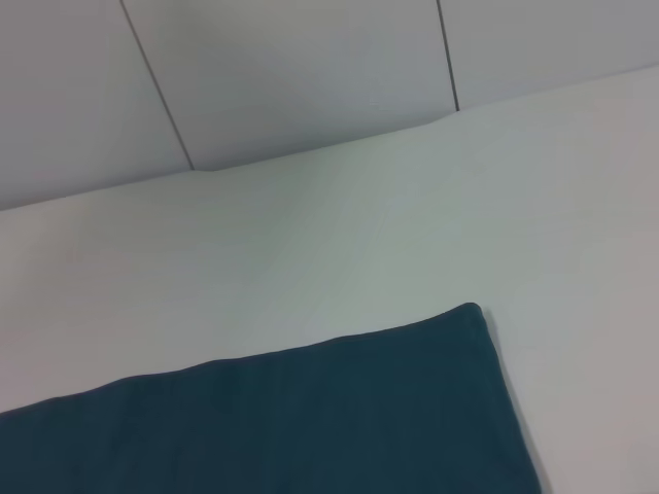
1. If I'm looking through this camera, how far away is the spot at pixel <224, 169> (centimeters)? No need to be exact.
~89 cm
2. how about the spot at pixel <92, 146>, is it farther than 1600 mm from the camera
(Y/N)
N
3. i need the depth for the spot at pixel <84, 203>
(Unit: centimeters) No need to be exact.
~95 cm
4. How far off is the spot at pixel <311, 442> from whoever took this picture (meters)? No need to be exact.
~0.40 m
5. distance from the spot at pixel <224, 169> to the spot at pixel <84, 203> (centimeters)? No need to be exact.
~23 cm
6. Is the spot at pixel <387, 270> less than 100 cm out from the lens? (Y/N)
Y
